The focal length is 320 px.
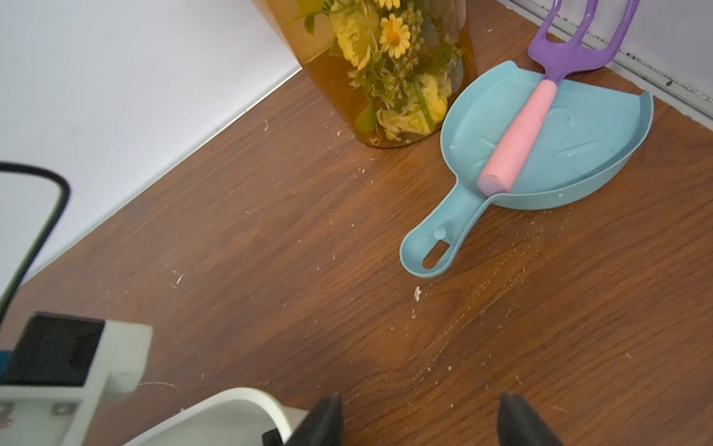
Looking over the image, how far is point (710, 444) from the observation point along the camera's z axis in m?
0.123

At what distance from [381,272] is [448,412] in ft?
0.352

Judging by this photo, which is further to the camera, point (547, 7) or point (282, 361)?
point (547, 7)

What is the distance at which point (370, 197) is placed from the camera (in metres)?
0.306

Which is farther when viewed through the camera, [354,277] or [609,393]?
[354,277]

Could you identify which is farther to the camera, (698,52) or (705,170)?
(698,52)

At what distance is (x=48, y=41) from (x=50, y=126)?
105 mm

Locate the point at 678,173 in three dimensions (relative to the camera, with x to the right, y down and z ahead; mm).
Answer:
(213, -31, 182)

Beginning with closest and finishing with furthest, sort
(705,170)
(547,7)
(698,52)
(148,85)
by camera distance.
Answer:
(705,170) → (698,52) → (547,7) → (148,85)

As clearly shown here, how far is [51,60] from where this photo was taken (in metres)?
0.414

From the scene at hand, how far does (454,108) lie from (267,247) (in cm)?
22.3

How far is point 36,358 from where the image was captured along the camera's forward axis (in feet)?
0.513

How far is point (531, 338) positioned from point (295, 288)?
0.658 feet

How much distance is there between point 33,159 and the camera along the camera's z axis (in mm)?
488

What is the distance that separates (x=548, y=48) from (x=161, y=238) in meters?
0.487

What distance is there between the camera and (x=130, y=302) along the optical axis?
16.52 inches

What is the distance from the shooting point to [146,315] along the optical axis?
0.392 metres

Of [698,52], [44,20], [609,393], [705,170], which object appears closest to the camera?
[609,393]

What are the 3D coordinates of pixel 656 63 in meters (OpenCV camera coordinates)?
(0.251, -0.126, 0.236)

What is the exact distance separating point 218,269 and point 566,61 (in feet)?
1.275

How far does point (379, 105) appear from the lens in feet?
0.938

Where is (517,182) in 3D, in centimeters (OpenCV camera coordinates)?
(12.4, -2.9, 23.0)

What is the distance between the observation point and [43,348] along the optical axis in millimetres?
159
